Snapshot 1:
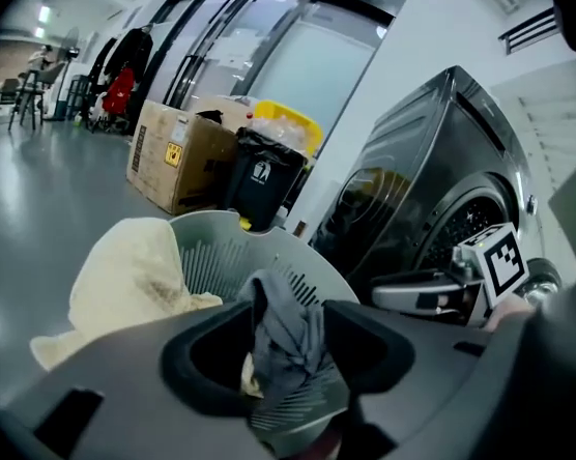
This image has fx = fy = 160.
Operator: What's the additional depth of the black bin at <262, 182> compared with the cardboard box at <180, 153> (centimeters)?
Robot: 22.5 cm
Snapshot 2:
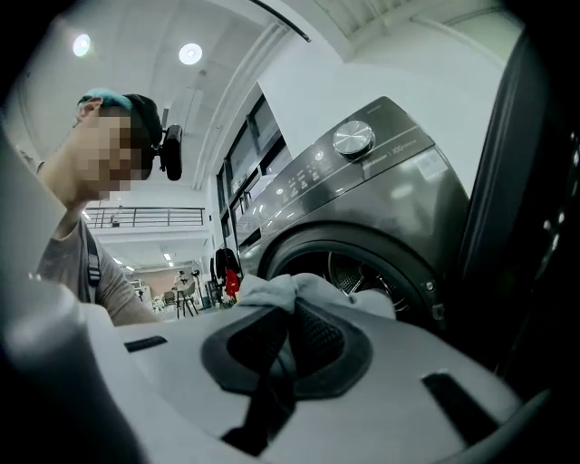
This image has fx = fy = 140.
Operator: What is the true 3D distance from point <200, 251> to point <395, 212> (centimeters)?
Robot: 629.0 cm
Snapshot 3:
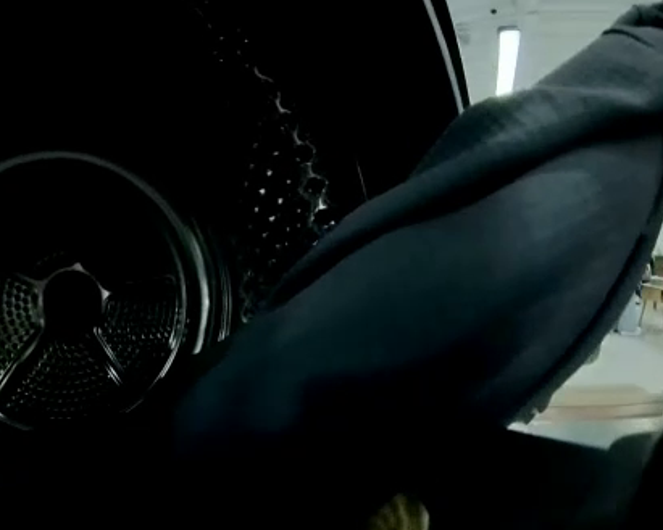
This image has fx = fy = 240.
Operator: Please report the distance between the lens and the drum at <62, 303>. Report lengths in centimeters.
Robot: 21.4 cm
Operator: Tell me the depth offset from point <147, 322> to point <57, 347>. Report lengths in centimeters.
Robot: -14.1 cm
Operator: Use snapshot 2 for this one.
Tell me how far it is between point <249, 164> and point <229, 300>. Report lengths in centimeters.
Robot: 312.1 cm
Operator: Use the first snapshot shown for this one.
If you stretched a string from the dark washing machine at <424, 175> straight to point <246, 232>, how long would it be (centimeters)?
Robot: 37.9 cm
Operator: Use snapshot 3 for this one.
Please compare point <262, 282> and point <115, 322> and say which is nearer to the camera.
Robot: point <115, 322>
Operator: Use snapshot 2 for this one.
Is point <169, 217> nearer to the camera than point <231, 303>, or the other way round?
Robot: point <231, 303>
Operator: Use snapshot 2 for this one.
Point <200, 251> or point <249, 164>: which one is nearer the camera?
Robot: point <249, 164>
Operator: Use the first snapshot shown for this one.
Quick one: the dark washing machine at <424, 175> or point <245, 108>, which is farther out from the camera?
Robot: point <245, 108>
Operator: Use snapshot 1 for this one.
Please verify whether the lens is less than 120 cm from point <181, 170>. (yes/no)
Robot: yes
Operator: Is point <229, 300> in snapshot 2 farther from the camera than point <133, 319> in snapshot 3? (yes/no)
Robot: yes
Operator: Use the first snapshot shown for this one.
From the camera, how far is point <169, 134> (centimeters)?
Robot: 52.1 cm
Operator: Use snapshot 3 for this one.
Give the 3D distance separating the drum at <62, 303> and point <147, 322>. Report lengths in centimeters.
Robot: 14.8 cm
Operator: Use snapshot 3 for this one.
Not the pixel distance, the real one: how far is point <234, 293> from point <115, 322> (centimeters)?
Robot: 23.5 cm
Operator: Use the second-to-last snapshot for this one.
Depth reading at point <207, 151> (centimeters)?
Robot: 375.5 cm
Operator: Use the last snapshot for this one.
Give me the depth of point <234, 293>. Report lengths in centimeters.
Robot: 46.8 cm
